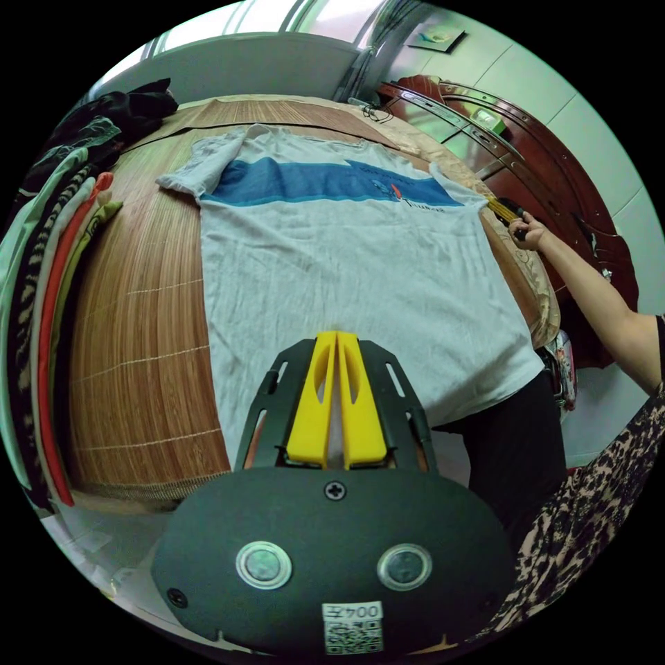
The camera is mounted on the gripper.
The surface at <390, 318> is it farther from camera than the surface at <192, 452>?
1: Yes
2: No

1

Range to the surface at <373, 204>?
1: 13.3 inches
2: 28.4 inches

1

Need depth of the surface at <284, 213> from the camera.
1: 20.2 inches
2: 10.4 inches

2

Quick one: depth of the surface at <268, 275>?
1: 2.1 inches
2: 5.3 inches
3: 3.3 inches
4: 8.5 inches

4

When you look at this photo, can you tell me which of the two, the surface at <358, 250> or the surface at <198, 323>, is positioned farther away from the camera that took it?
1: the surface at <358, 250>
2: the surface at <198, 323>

1

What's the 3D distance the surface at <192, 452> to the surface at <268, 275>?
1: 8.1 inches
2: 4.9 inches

1

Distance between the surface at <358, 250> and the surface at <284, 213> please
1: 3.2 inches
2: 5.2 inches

2

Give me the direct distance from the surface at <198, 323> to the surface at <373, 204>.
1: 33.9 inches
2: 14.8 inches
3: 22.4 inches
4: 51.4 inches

2

